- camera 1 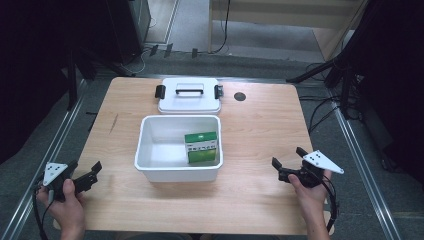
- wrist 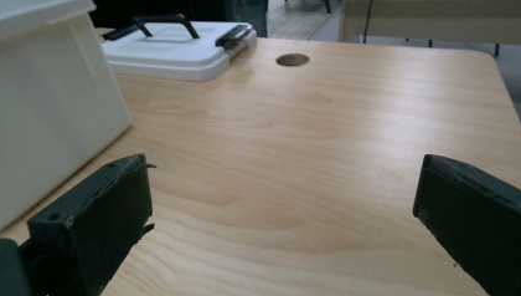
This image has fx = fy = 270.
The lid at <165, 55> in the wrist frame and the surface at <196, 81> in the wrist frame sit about 0.063 m from each other.
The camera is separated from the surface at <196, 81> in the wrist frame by 0.367 m.
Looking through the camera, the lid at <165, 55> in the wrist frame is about 0.378 m away.
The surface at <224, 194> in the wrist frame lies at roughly 0.207 m from the camera.
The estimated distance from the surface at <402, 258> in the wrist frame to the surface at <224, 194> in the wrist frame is 0.125 m.
